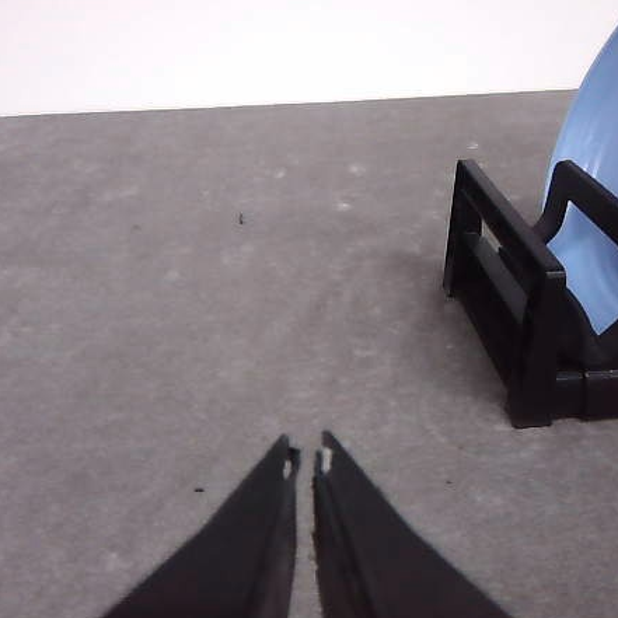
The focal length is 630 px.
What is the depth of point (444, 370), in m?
0.317
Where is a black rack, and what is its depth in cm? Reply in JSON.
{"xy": [562, 370], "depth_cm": 27.8}
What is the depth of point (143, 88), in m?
0.685
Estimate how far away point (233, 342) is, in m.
0.342
